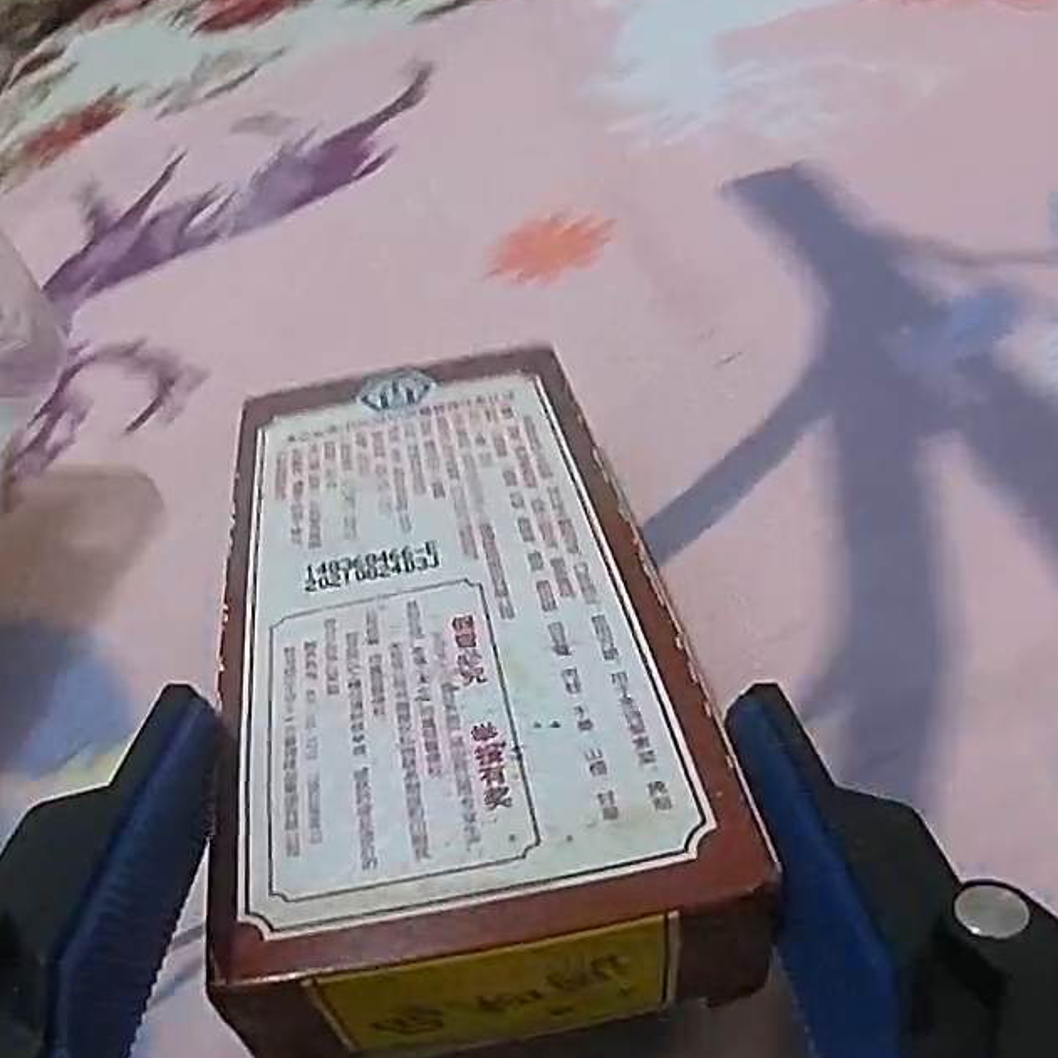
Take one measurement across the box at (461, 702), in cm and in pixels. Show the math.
True size ≈ 5.0 cm
Endpoints: (237, 741), (691, 662)
Size in pixels = sqrt((691 - 237)^2 + (741 - 662)^2) = 461 px
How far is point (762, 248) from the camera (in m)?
0.25
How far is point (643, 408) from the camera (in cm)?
22.0
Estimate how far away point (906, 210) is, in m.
0.24
